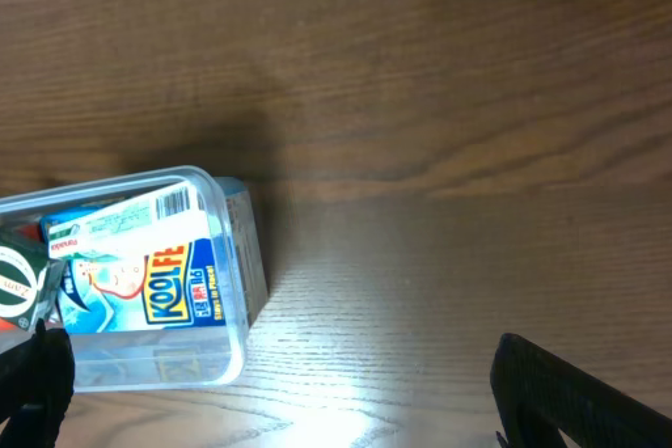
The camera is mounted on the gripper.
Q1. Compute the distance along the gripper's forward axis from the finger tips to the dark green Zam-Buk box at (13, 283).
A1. Along the gripper's pointing direction, the dark green Zam-Buk box at (13, 283) lies ahead of the fingertips by 7.7 inches.

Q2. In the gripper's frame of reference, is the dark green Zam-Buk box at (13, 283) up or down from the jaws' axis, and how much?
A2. The TCP, moving up or down in gripper coordinates to center on the dark green Zam-Buk box at (13, 283), needs to go 4.5 inches down.

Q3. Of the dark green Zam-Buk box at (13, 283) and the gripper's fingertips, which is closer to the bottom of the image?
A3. The gripper's fingertips are closer to the bottom edge than the dark green Zam-Buk box at (13, 283).

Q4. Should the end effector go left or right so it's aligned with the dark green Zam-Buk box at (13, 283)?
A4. With the gripper as reference, the dark green Zam-Buk box at (13, 283) sits to the left.

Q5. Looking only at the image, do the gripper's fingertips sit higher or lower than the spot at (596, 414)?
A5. In the image, the gripper's fingertips appear higher than the spot at (596, 414).

